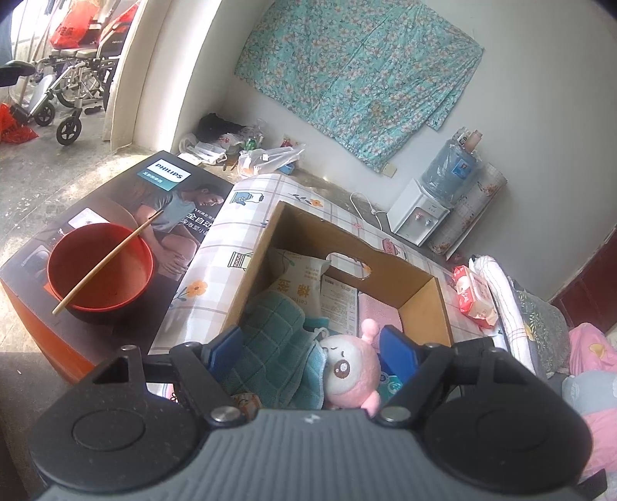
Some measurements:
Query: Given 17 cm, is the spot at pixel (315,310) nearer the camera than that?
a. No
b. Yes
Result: a. No
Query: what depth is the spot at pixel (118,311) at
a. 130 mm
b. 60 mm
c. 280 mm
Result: c. 280 mm
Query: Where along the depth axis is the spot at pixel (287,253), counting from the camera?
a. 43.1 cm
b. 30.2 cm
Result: a. 43.1 cm
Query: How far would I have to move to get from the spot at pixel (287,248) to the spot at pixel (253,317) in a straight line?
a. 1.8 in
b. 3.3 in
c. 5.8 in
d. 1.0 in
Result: c. 5.8 in
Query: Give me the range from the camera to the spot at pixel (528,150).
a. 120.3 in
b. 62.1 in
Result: b. 62.1 in
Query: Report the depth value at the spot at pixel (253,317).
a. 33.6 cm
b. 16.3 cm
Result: a. 33.6 cm
